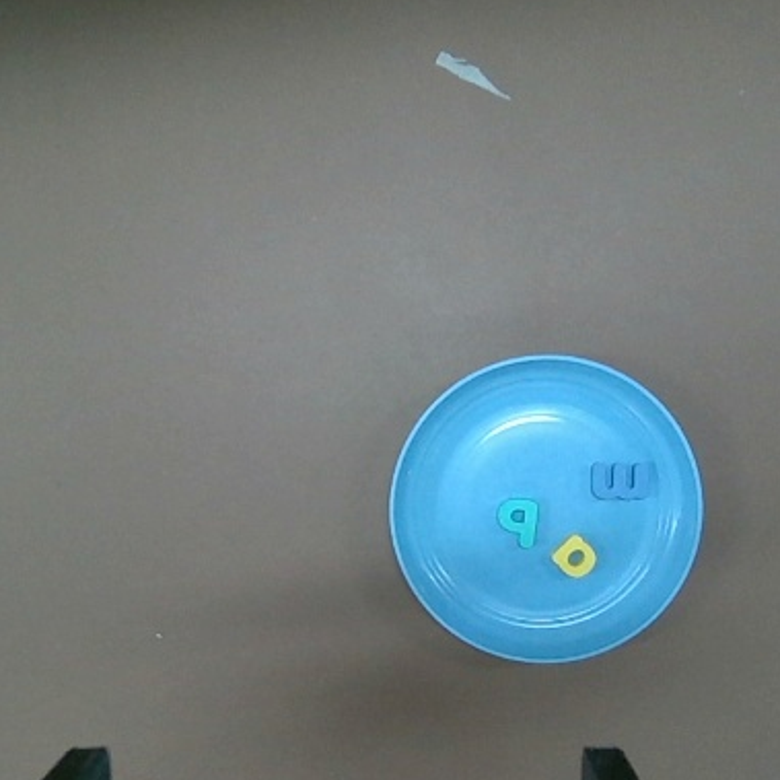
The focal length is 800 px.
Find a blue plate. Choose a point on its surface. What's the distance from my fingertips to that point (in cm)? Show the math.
Where the fingertips would meet: at (349, 765), depth ≈ 16.4 cm
Blue plate: at (546, 501), depth ≈ 52.6 cm
Forward = object depth - fingertip depth = 52.6 - 16.4 = 36.2 cm
Right of the fingertips ≈ 10.7 cm
Down from the fingertips ≈ -3.8 cm
Total distance = √(forward² + right² + down²) = √(36.2² + 10.7² + (-3.8)²) = 37.9 cm
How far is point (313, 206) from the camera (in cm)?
52.6
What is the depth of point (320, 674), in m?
0.55
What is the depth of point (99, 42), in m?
0.53
